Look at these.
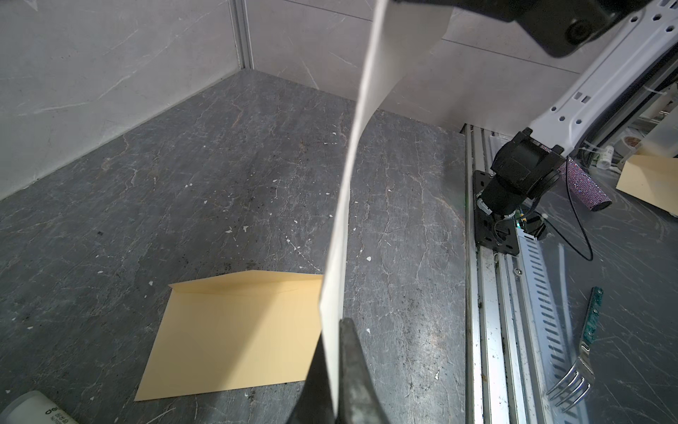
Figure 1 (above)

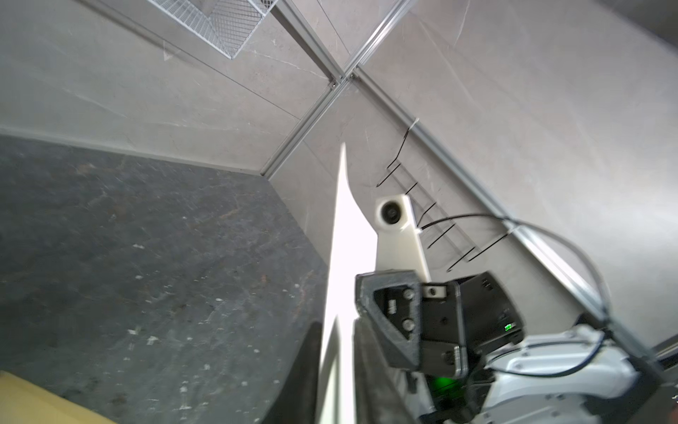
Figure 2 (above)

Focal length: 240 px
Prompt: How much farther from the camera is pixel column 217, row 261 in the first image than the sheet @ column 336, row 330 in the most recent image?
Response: 25.1 cm

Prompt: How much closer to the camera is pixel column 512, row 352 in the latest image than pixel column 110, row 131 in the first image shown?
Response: 19.7 cm

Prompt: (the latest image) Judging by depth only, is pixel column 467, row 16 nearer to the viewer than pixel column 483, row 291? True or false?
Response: false

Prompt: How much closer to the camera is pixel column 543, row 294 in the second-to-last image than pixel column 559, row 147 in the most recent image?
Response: 21.7 cm

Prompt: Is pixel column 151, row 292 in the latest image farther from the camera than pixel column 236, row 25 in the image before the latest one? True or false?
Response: false

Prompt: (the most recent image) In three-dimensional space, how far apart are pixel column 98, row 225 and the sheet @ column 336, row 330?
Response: about 44.9 cm

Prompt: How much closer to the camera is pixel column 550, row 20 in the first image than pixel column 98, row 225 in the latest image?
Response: 26.0 cm

